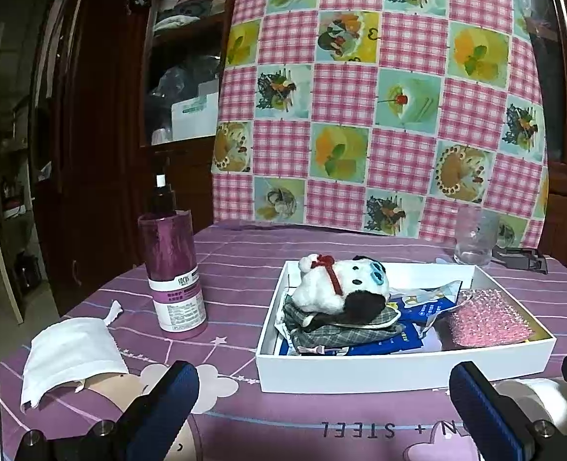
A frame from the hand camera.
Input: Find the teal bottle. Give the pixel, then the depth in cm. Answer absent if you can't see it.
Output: absent
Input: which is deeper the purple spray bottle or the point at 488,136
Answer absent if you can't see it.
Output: The point at 488,136
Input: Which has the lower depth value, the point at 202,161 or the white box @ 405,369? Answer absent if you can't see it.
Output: The white box @ 405,369
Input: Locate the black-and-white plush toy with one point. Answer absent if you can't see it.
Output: 341,285
